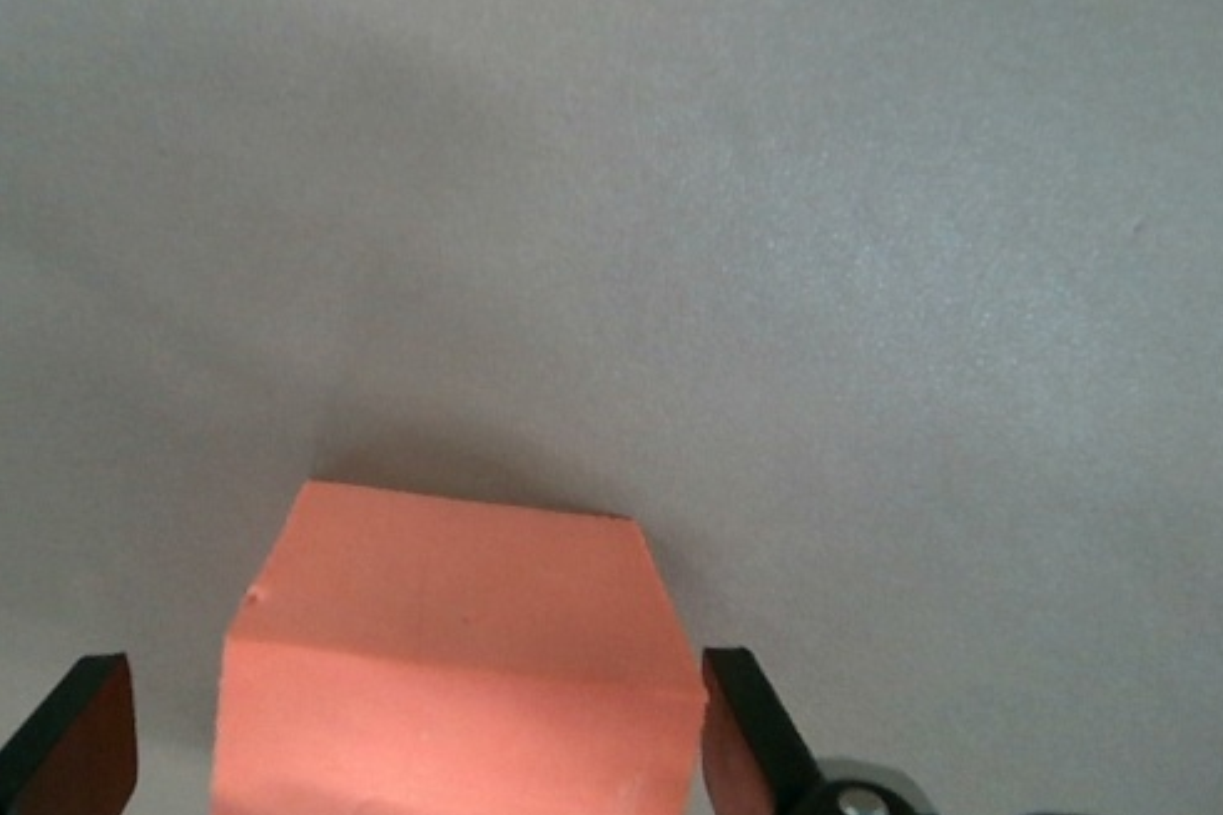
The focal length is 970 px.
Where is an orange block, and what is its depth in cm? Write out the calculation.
Position in the image: (462, 714)
Edges: (219, 693), (696, 730)
Apparent span = sqrt((696 - 219)^2 + (730 - 693)^2) = 478 px
True span ≈ 6.1 cm
Distance = focal length * true span / apparent span = 970 * 6.1 / 478 = 12.4 cm
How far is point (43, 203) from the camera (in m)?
0.169
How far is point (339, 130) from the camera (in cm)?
16.7
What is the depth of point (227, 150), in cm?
16.8
